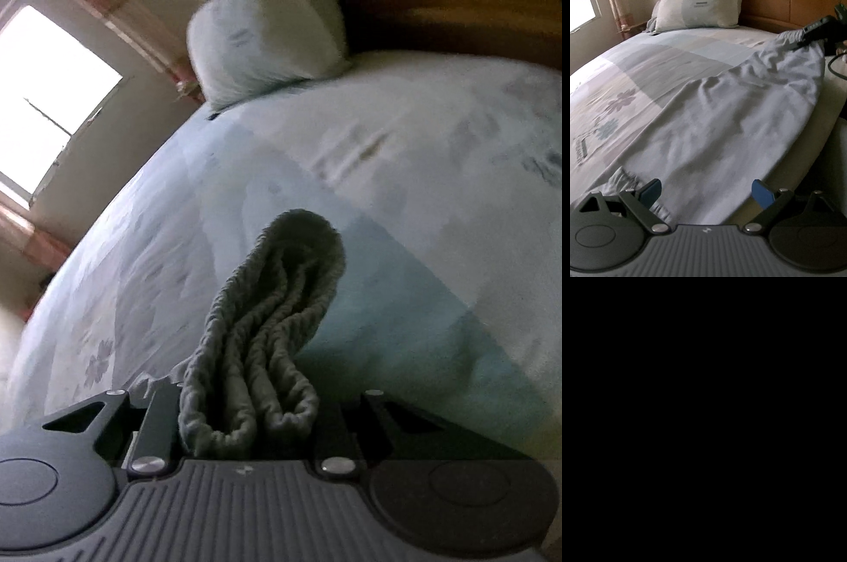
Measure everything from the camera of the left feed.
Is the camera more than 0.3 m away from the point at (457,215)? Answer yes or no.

No.

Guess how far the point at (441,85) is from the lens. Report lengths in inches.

Roughly 12.8 in.

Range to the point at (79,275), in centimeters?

Roughly 97.4 cm.

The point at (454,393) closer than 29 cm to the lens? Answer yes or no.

Yes.

